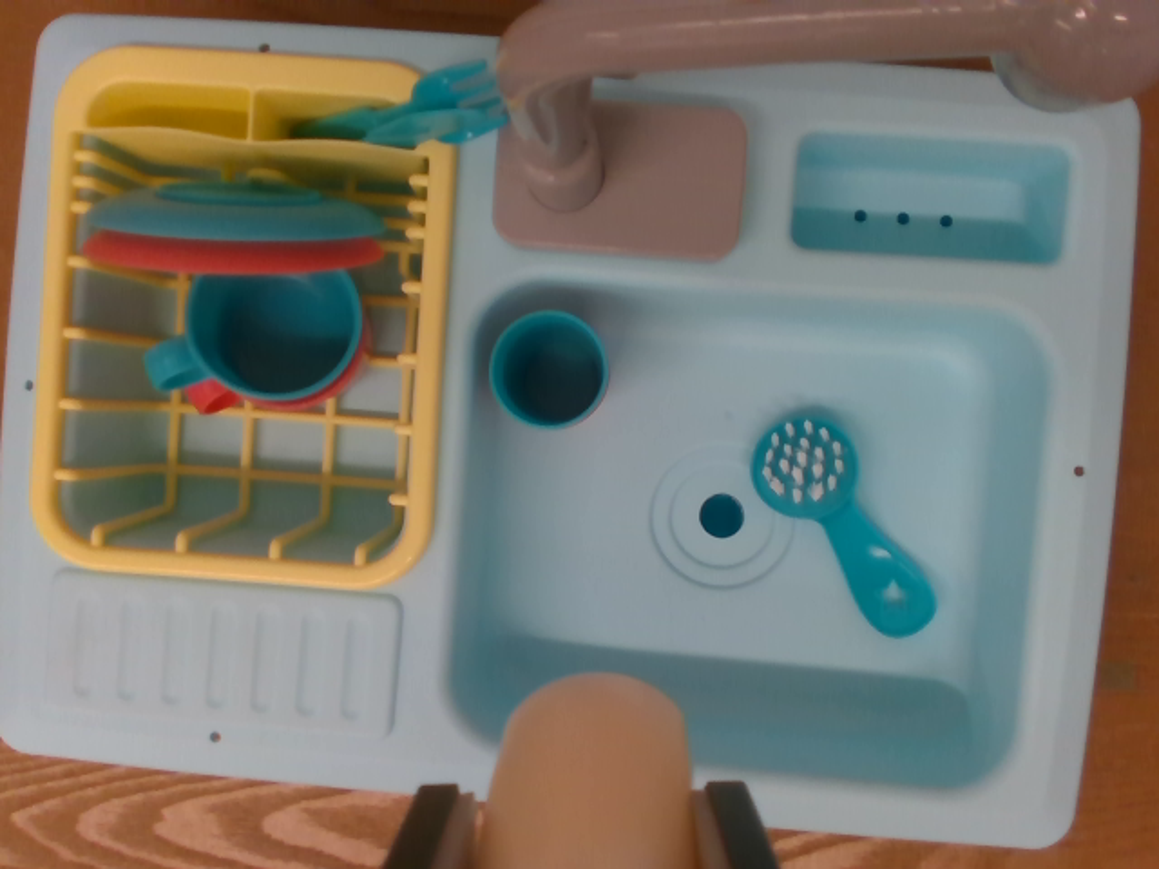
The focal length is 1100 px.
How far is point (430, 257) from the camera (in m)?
0.39
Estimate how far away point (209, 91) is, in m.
0.39
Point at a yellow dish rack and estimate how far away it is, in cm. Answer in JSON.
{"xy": [131, 498], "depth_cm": 43.3}
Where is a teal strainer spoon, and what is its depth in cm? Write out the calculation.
Position in the image: (806, 460)
Edges: (773, 430), (933, 616)
Size in pixels = √((933 - 773)² + (616 - 430)²) = 245 px
Physical size ≈ 9.8 cm
Distance from the camera = focal length · physical size / size in pixels = 1100 · 9.8 / 245 = 44.0 cm
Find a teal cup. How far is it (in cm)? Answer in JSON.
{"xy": [549, 361], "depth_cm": 44.0}
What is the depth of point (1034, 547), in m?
0.39
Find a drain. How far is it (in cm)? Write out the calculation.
Position in the image: (718, 534)
Edges: (682, 461), (750, 580)
Size in pixels = √((750 - 682)² + (580 - 461)²) = 137 px
Physical size ≈ 5.6 cm
Distance from the camera = focal length · physical size / size in pixels = 1100 · 5.6 / 137 = 45.0 cm
